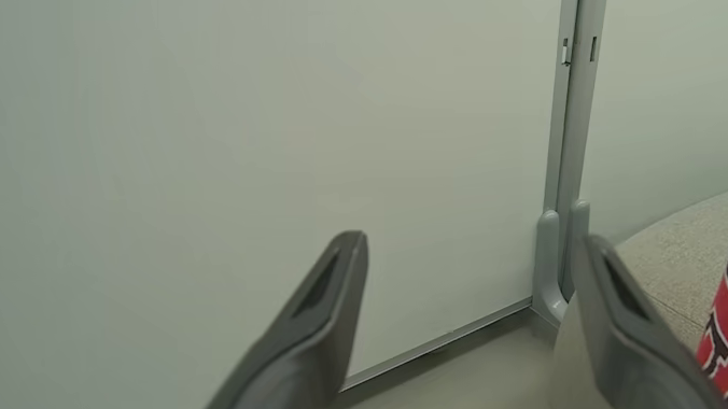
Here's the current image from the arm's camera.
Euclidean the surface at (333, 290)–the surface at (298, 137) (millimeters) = 502
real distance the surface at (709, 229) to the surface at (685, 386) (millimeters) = 537
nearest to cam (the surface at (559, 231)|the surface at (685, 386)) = surface at (685, 386)
